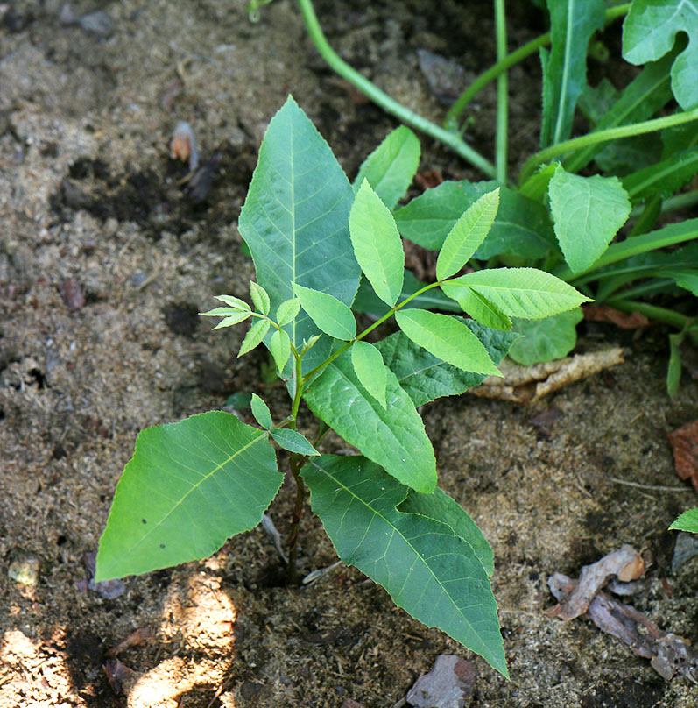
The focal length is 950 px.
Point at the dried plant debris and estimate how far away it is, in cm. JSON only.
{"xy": [544, 375], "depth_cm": 30.7}
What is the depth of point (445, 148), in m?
0.360
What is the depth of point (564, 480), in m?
0.295
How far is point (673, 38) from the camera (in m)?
0.291
